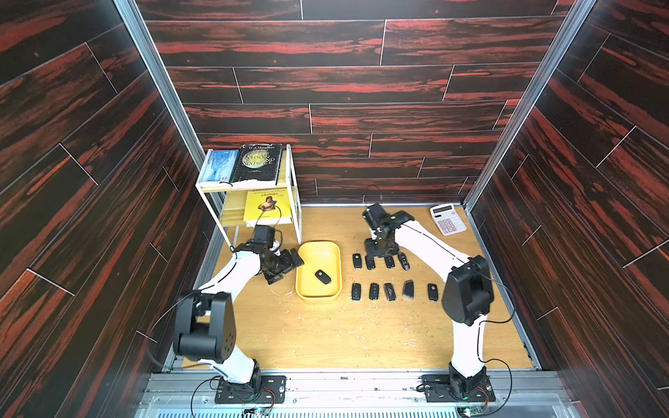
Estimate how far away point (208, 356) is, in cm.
45.6
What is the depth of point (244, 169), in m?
0.859
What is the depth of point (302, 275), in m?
0.993
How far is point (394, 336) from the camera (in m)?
0.858
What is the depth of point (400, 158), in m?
1.047
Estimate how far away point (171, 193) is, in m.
0.879
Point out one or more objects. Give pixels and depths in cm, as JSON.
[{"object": "black VW car key", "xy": [322, 276], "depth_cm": 98.4}, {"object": "silver-edged car key", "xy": [390, 294], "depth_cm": 93.1}, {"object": "dark grey car key", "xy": [408, 286], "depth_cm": 96.0}, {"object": "black book", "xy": [253, 162], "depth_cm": 88.0}, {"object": "blue book", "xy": [220, 167], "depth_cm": 87.0}, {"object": "black three-button car key", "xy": [375, 288], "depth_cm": 95.1}]
